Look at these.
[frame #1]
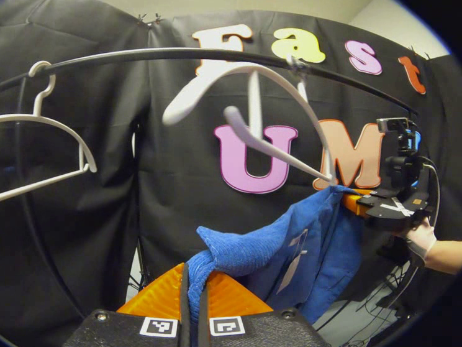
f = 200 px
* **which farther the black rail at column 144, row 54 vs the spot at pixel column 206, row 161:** spot at pixel column 206, row 161
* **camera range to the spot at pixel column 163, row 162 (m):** 0.782
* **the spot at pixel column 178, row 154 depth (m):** 0.771
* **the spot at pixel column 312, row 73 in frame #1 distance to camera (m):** 0.248
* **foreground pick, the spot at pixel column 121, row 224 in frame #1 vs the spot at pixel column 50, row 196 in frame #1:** spot at pixel column 50, row 196 in frame #1
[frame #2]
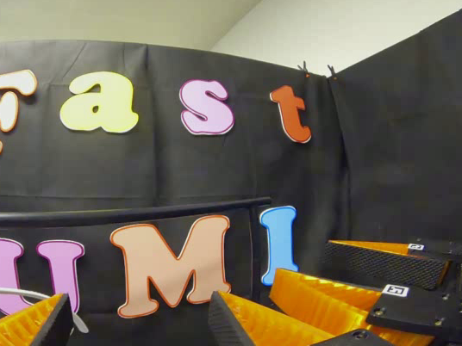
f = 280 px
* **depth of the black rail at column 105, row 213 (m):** 0.254
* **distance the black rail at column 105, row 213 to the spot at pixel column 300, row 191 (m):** 0.803
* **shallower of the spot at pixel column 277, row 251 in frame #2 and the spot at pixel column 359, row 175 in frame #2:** spot at pixel column 277, row 251 in frame #2
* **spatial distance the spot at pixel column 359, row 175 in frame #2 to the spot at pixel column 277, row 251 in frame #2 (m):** 0.455
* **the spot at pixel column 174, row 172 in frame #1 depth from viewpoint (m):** 0.782
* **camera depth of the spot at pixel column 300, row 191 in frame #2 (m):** 0.964
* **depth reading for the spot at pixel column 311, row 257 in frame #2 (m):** 0.843
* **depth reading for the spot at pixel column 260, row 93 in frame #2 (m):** 1.103
